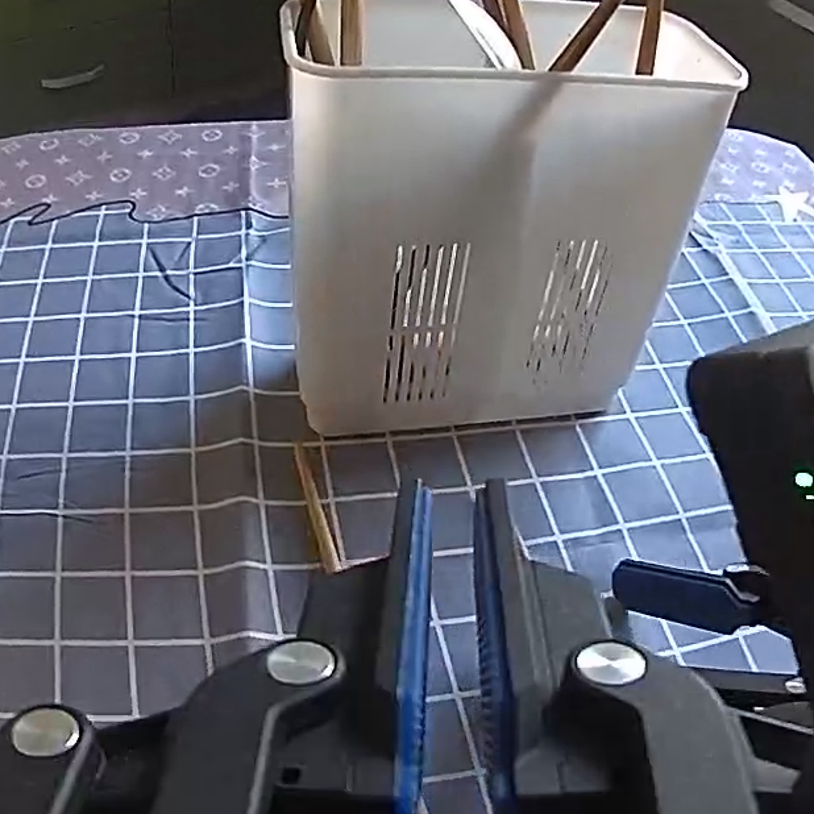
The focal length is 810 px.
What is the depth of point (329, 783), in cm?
6.7
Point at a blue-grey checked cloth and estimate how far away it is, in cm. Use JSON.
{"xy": [48, 494], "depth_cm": 27.5}
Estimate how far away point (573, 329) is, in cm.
29.9
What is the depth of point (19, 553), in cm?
25.5
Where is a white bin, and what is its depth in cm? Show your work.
Position in the image: (488, 227)
Edges: (292, 217), (697, 199)
Span in pixels = √((697 - 292)² + (217 - 199)²) = 405 px
Physical span ≈ 13.4 cm
Distance = focal length × physical span / span in pixels = 810 × 13.4 / 405 = 26.8 cm
